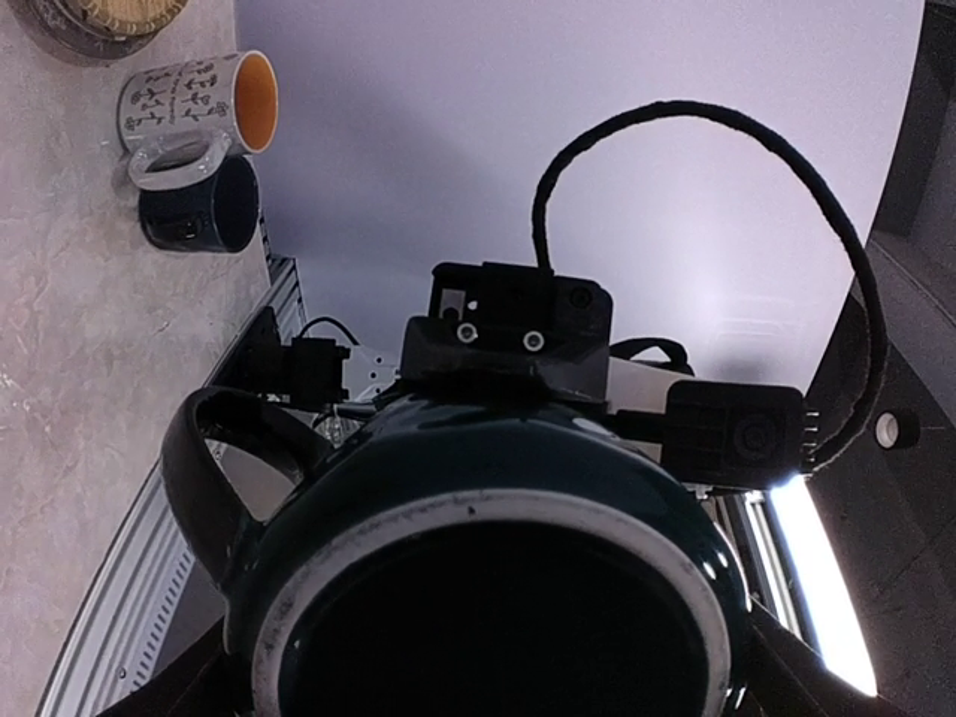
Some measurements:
- Would it be wrong to say the dark mug at (211,215) is in the left half of the picture?
= no
- Taking leftward in the camera view as positive, is the sideways position of the dark mug at (211,215) minus that of the gripper negative or positive?
= positive
